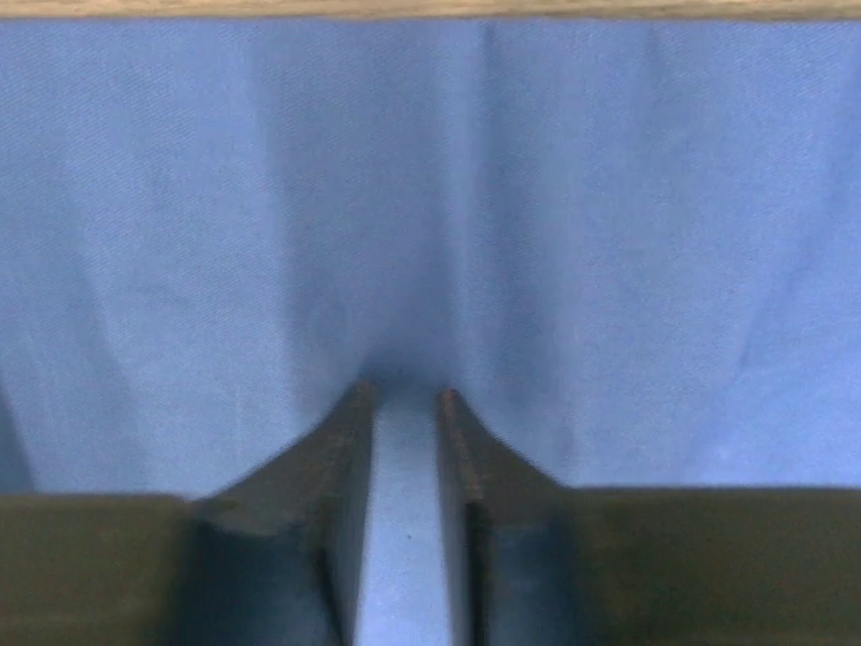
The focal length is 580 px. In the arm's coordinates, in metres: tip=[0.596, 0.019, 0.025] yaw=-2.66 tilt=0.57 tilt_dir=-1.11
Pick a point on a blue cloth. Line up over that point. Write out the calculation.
Blue cloth: at (632, 225)
Going straight down, the gripper lands at: (402, 400)
Gap right in the image ≈ 0.054 m
Gap up in the image ≈ 0.044 m
Image right, in the arm's axes = (cos(yaw), sin(yaw)) = (cos(-2.66), sin(-2.66)) = (-0.886, -0.463)
Image up, in the arm's axes = (-sin(yaw), cos(yaw)) = (0.463, -0.886)
Move = gap right * image right + gap up * image up = 0.054 * (-0.886, -0.463) + 0.044 * (0.463, -0.886) = (-0.027, -0.064) m
Target = tip + move = (0.596, 0.019) + (-0.027, -0.064) = (0.569, -0.045) m
Length of the move = sqrt((-0.027)^2 + (-0.064)^2) = 0.069 m
Already lined up (within 0.02 m)? 0.069 >= 0.02, so no
